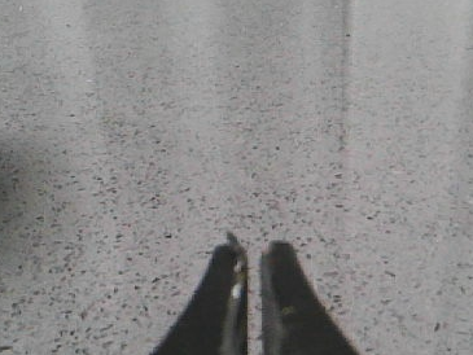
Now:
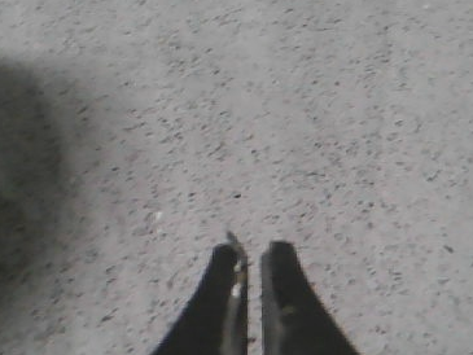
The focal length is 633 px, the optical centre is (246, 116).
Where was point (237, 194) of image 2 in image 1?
[168, 235]
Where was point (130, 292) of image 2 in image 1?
[36, 322]
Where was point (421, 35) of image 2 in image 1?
[359, 114]
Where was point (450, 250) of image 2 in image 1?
[391, 275]
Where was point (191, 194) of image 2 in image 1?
[118, 236]
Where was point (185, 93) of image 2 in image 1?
[124, 158]
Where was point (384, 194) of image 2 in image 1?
[322, 231]
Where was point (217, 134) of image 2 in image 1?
[152, 188]
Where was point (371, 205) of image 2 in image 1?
[309, 240]
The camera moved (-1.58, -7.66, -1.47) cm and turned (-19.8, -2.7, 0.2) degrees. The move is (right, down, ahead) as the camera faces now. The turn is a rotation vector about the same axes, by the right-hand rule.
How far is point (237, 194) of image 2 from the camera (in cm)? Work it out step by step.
In image 1: (168, 235)
Lens distortion: small
With the camera's turn undone = (168, 235) rotated by (19.8, 2.7, -0.2) degrees = (199, 14)
Parallax in y = 14 - 194 = -180 px
Pixels from centre = 14 - 116 = -102 px
Depth = (focal length · move down - pixels from centre · move ahead) / parallax = (633 · (-7.66) - (-102) · (-1.47)) / (-180) = (-4848.78 - 149.94) / (-180) = -4998.72 / (-180) = 27.8 cm
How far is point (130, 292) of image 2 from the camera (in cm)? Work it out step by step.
In image 1: (36, 322)
Lens distortion: small
With the camera's turn undone = (36, 322) rotated by (19.8, 2.7, -0.2) degrees = (78, 96)
Parallax in y = 96 - 292 = -196 px
Pixels from centre = 96 - 116 = -20 px
Depth = (focal length · move down - pixels from centre · move ahead) / parallax = (633 · (-7.66) - (-20) · (-1.47)) / (-196) = (-4848.78 - 29.4) / (-196) = -4878.18 / (-196) = 24.9 cm
